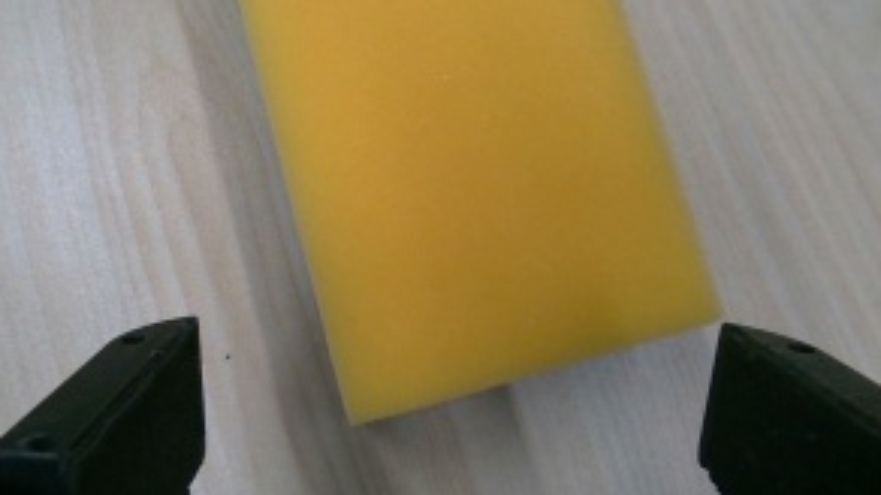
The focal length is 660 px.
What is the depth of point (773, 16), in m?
0.16
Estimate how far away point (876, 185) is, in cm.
15.7
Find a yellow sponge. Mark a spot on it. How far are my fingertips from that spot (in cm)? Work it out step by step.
Where the fingertips would meet: pixel (440, 342), depth: about 11.2 cm
Yellow sponge: pixel (499, 233), depth: about 11.6 cm
Forward = object depth - fingertip depth = 11.6 - 11.2 = 0.4 cm
Right of the fingertips: about 1.1 cm
Down from the fingertips: about -1.9 cm
Distance = sqrt(forward^2 + right^2 + down^2) = sqrt(0.4^2 + 1.1^2 + (-1.9)^2) = 2.2 cm
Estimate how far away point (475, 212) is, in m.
0.12
